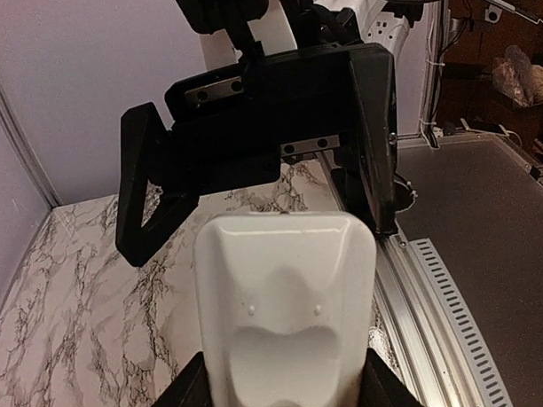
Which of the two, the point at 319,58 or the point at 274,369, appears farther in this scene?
the point at 319,58

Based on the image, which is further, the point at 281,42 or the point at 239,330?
the point at 281,42

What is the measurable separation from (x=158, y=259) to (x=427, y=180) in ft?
1.765

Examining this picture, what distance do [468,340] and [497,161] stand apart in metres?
0.490

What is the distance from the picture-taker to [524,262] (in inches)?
14.48

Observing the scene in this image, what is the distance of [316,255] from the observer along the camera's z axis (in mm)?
71

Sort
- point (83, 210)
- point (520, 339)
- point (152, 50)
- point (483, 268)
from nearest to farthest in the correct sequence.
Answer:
1. point (520, 339)
2. point (483, 268)
3. point (152, 50)
4. point (83, 210)

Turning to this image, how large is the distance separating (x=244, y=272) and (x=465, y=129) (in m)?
0.863

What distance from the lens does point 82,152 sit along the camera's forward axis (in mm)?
637

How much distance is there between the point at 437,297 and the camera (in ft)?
1.186

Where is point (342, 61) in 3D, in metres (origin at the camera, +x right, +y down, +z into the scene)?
(0.033, -0.068, 0.130)

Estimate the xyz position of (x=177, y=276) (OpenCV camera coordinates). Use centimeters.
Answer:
(-15.2, 11.6, 45.5)

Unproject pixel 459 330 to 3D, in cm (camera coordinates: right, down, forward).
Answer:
(24.7, 16.7, 31.7)

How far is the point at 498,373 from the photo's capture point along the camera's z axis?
10.11 inches

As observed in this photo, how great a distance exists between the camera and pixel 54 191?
0.692 metres

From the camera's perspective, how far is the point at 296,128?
0.162m

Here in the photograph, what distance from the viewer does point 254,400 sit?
71 millimetres

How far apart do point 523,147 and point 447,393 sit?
7.051ft

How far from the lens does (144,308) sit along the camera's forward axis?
41.3 centimetres

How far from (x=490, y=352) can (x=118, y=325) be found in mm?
528

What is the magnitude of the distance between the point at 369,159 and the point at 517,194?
625mm

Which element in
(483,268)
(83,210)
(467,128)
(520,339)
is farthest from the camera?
(467,128)

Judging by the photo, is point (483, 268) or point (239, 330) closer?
point (239, 330)
